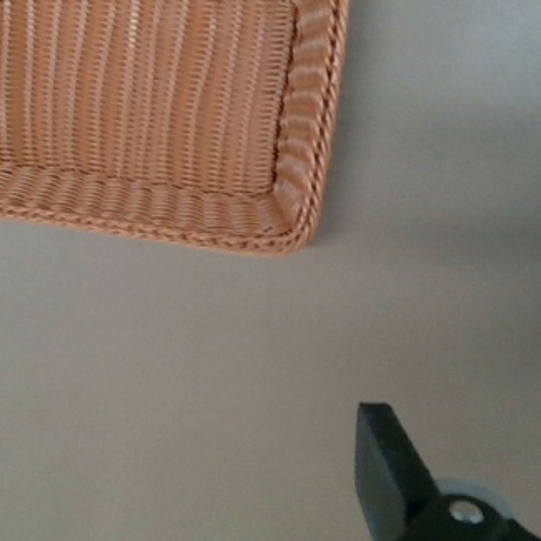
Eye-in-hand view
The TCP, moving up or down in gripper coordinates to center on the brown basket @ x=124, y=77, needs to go 12.8 cm up.
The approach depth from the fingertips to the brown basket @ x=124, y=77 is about 41.2 cm.
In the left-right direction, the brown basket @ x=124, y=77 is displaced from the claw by 6.4 cm left.
